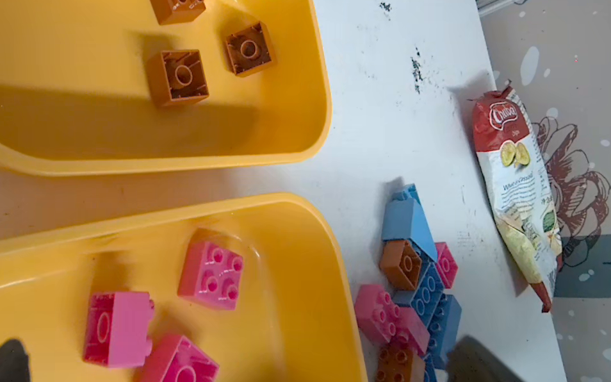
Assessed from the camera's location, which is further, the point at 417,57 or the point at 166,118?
the point at 417,57

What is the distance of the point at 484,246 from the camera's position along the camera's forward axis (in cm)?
63.2

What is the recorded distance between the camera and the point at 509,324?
0.64 m

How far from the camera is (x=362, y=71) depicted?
0.48 m

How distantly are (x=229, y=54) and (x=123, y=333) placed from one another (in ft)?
0.65

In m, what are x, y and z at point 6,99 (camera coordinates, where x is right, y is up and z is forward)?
(-0.159, 0.044, 0.204)

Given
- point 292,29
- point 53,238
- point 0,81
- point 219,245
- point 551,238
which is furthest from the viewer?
point 551,238

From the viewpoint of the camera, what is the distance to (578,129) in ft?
2.56

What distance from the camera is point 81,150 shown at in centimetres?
23.3

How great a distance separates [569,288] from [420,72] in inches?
17.32

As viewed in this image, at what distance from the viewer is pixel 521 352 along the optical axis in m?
0.65

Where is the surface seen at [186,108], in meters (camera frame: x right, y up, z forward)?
(-0.085, 0.055, 0.293)

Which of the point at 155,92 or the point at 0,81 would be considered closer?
the point at 0,81

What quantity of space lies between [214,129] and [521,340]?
1.750ft

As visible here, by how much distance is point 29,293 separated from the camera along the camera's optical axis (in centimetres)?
20.6

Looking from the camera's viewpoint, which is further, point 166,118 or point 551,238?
point 551,238

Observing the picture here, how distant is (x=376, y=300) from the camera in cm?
40.1

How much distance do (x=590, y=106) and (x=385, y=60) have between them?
0.43m

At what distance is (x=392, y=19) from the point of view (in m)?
0.56

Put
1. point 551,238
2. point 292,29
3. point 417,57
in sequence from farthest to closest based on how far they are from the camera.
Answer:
point 551,238
point 417,57
point 292,29

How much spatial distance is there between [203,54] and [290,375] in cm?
22.3

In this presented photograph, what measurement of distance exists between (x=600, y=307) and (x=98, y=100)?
80.1 centimetres

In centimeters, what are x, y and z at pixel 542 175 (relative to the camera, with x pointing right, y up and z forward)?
(33.9, 2.9, 70.5)
